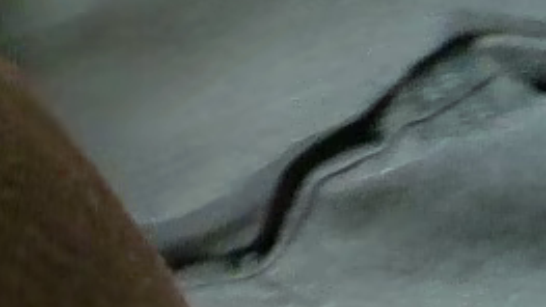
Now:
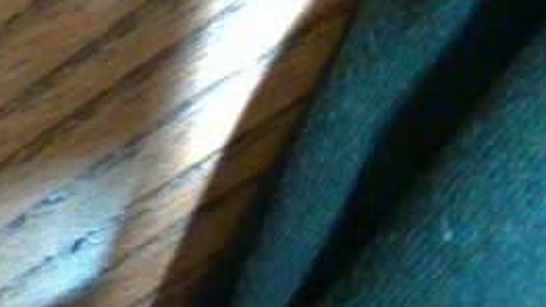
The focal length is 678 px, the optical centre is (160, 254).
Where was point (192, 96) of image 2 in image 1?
out of view
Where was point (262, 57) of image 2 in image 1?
out of view
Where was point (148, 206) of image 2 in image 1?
out of view
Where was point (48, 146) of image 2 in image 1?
out of view
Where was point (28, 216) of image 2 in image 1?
out of view
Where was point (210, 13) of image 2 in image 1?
out of view
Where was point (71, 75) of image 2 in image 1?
out of view
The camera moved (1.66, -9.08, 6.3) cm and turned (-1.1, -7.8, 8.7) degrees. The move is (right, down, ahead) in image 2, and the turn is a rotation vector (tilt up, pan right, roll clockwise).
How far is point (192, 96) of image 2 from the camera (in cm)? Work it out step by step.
Match in image 1: out of view, so can't triangulate
Estimated depth ≈ 8.5 cm
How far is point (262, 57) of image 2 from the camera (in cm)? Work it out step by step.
Match in image 1: out of view, so can't triangulate
Estimated depth ≈ 8.4 cm
